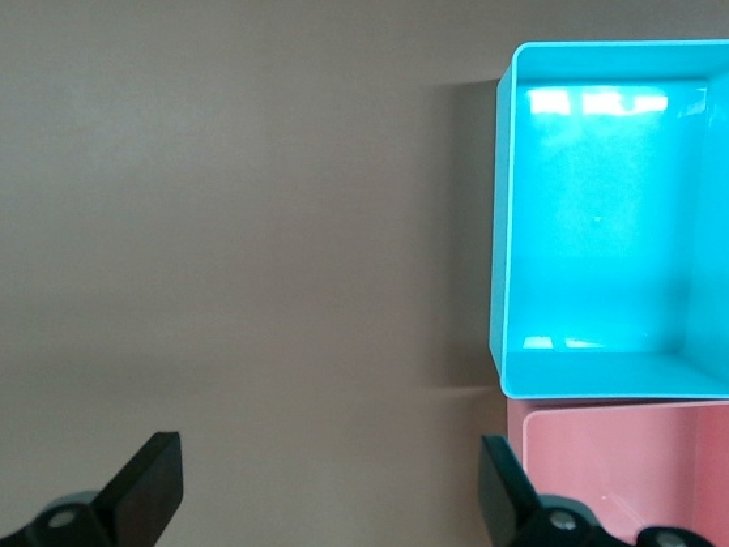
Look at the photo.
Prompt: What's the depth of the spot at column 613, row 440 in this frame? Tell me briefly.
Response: From the lens, the spot at column 613, row 440 is about 0.583 meters away.

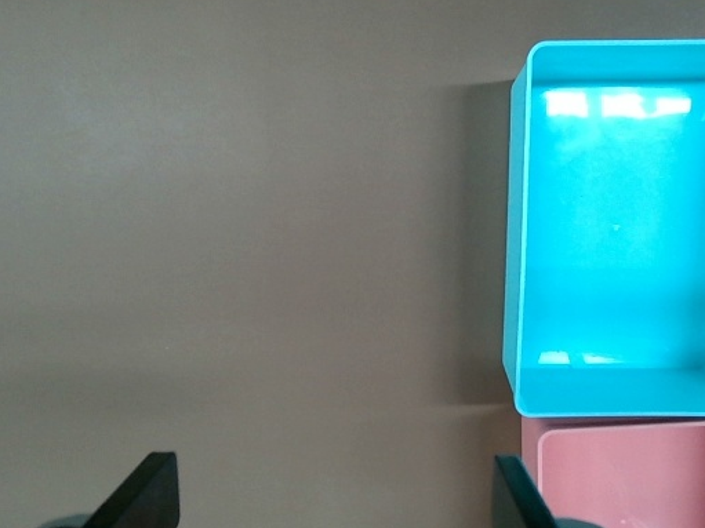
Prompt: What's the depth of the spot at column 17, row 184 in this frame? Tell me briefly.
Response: From the lens, the spot at column 17, row 184 is about 0.558 meters away.

